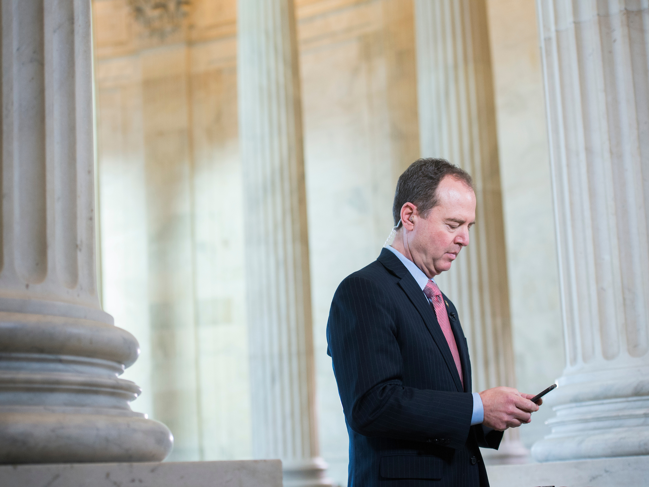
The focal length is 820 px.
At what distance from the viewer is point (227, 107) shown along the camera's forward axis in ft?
78.3

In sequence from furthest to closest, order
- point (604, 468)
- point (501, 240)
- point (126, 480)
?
point (501, 240)
point (604, 468)
point (126, 480)

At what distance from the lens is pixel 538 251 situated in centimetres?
1821

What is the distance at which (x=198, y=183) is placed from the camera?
77.7 feet

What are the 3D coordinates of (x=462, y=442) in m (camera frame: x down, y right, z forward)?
(1.00, 0.70, 4.14)

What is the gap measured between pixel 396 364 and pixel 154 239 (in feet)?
65.9

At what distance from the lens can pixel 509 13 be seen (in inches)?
760

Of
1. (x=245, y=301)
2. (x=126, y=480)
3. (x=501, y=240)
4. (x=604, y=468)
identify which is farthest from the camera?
(x=245, y=301)

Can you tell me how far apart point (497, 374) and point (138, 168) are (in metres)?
14.0

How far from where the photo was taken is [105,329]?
411 centimetres

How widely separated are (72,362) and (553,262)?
15419 millimetres

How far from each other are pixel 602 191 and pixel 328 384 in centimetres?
1378

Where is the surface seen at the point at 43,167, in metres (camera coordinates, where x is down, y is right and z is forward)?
(-0.39, -1.44, 4.19)

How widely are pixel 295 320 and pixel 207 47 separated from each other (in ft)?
36.7

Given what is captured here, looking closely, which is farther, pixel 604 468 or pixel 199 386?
pixel 199 386

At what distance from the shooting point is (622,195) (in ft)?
24.8

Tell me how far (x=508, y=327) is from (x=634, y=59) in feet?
23.5

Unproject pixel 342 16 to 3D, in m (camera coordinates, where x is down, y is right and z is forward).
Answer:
(-6.12, 0.48, 22.09)

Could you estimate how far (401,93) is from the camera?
20.5 metres

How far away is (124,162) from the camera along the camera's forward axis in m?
24.4

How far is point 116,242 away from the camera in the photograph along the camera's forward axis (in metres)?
24.0

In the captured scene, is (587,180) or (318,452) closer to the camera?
(587,180)

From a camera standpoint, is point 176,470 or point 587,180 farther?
point 587,180
